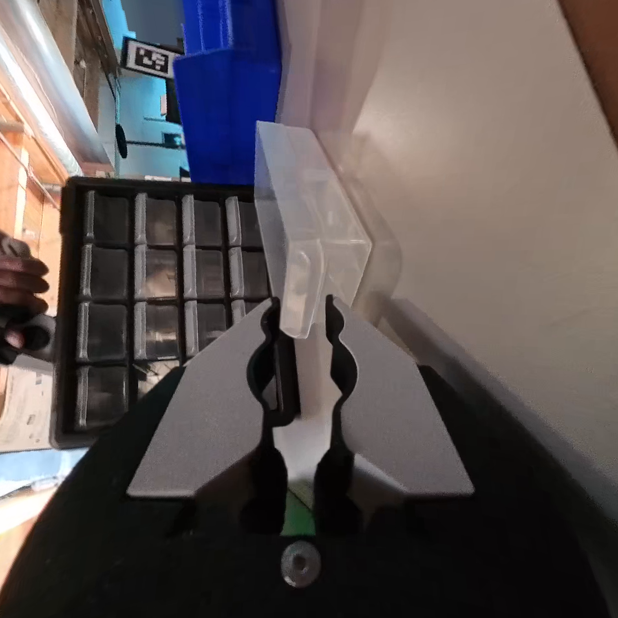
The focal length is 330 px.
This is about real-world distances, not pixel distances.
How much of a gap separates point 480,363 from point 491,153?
55mm

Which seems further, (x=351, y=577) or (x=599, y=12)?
(x=599, y=12)

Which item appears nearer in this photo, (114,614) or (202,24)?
(114,614)

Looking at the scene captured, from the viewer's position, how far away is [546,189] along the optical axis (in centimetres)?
7.3

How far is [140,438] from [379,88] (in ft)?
0.51

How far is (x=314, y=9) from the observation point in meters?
0.23

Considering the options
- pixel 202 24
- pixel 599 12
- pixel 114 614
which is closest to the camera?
pixel 114 614

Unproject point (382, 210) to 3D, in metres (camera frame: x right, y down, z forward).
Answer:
(0.032, -0.041, 0.145)

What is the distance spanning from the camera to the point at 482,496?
6.0cm

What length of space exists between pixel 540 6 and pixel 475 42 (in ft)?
0.07

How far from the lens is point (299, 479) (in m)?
0.33

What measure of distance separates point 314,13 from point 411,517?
0.950 feet

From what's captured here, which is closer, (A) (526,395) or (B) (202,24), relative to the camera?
(A) (526,395)

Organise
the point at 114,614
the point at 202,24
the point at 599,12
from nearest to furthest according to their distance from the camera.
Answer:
the point at 114,614
the point at 599,12
the point at 202,24

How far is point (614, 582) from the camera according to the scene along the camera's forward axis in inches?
2.26

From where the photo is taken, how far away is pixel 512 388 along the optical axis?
8.0 cm

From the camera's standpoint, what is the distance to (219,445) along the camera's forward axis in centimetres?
7.0

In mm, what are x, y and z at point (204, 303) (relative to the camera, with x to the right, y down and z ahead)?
(-106, -2, 337)

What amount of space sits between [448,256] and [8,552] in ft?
18.93

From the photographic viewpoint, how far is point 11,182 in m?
4.20

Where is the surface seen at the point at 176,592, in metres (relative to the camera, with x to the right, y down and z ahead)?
(-0.019, 0.040, 0.043)

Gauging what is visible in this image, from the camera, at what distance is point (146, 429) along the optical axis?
7.4 centimetres

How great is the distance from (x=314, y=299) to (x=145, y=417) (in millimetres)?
93
